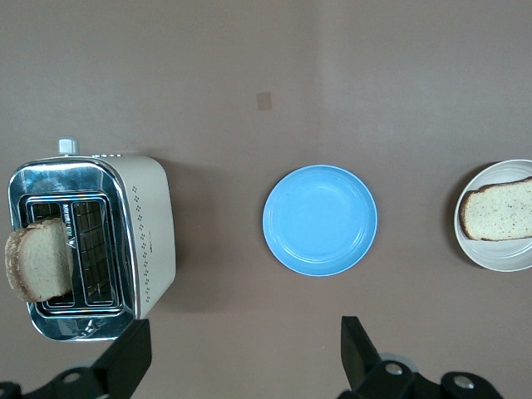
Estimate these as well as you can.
**Question:** After a vertical flip of this frame, where would the toaster appear: left or right?
**Answer:** Left.

**Question:** With columns numbered from the left edge, is the column shift that would bring the toaster to the centre positive or negative?
**Answer:** Positive.

